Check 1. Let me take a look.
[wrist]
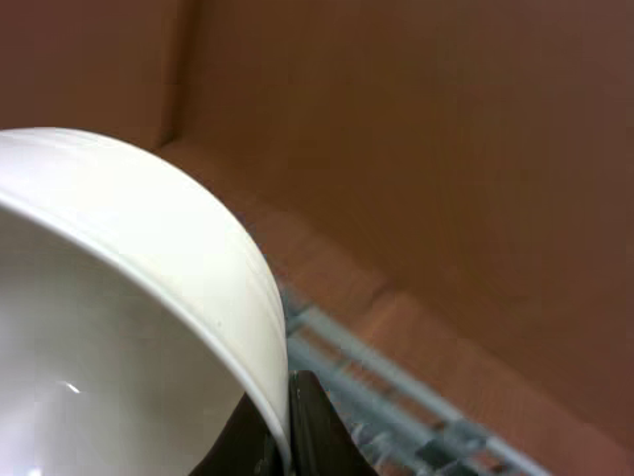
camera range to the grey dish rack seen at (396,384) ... 37.5 cm
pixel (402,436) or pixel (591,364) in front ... pixel (402,436)
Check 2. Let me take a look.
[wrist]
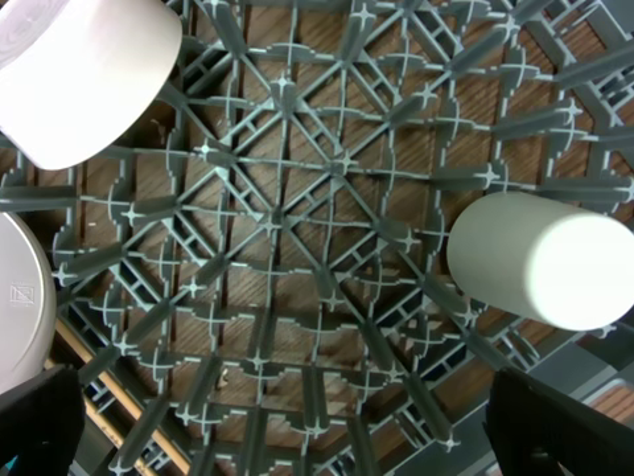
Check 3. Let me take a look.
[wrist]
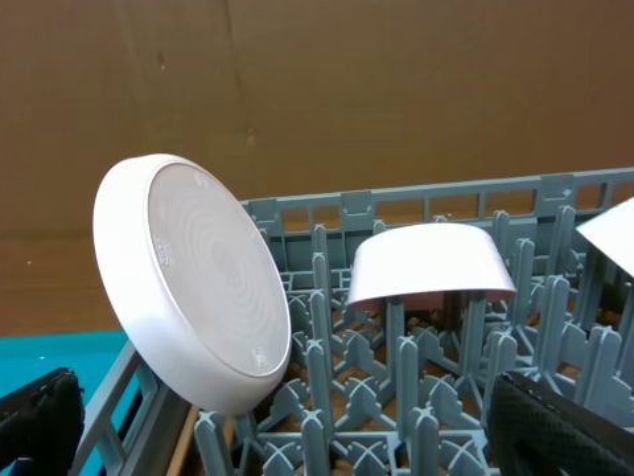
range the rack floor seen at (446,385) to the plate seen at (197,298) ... 17.5 cm
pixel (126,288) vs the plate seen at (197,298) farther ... the plate seen at (197,298)
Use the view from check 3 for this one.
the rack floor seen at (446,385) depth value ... 29.2 cm
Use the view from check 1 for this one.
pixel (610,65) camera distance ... 36.5 cm
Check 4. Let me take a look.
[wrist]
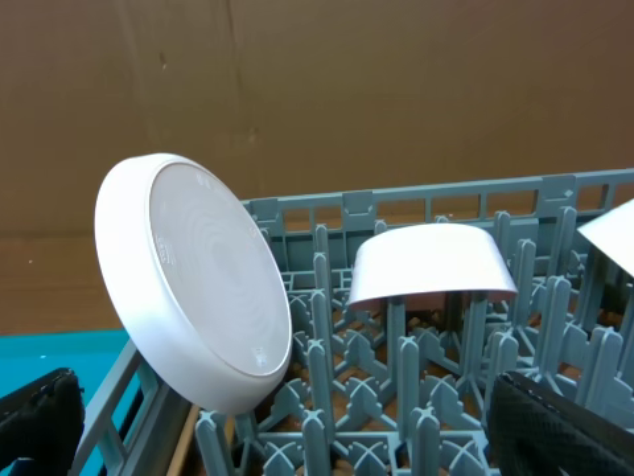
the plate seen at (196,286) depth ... 24.0 cm
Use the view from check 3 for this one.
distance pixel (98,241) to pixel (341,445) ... 19.5 cm
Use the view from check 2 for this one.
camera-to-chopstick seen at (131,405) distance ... 29.9 cm
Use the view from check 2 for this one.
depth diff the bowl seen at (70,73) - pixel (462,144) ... -12.6 cm
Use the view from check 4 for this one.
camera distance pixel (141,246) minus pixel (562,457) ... 13.7 cm
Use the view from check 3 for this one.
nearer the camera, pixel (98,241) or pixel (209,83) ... pixel (98,241)
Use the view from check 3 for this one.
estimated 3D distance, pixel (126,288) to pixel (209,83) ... 43.2 cm
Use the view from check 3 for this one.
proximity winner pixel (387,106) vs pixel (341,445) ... pixel (341,445)
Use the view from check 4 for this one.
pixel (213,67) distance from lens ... 55.6 cm
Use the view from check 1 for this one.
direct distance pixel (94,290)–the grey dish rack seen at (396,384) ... 30.6 cm
